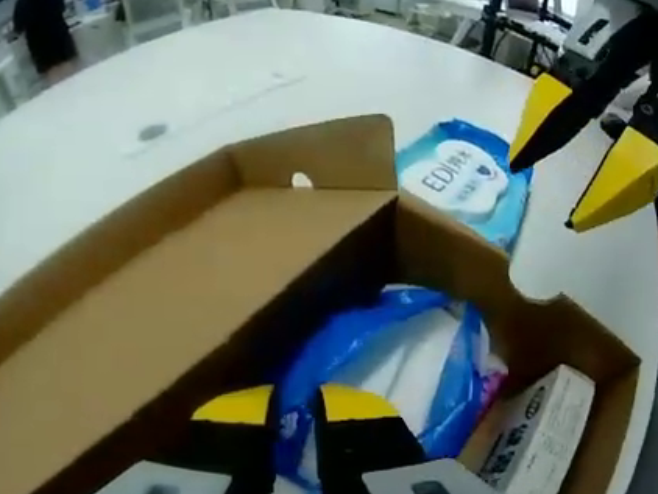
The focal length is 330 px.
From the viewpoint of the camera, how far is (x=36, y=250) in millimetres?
226

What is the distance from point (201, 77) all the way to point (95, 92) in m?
0.24

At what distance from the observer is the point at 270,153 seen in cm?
21.7

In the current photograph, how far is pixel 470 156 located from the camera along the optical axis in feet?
0.87

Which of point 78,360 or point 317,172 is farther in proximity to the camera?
point 317,172

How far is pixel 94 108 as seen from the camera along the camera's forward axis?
0.42 meters

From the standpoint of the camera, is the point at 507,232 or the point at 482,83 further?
the point at 482,83

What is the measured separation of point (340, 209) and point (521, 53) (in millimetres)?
2260

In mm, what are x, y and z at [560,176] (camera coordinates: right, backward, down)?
(288, -327, -83)

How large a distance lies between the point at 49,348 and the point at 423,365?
0.695 feet

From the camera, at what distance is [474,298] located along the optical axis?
0.497ft

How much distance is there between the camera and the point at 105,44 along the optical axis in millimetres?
1824

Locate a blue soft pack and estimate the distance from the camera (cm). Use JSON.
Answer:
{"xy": [410, 352], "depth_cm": 14.6}

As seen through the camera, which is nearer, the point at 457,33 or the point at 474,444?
the point at 474,444

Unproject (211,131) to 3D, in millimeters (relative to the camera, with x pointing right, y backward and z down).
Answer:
(-134, -347, -134)

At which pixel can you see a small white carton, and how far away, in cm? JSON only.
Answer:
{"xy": [541, 434], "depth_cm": 10.1}

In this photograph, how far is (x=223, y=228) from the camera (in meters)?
0.20

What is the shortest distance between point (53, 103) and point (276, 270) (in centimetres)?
72.0

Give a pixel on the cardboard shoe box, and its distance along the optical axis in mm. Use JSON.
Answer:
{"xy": [67, 384], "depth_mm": 103}

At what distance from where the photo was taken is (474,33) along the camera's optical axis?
1735 millimetres
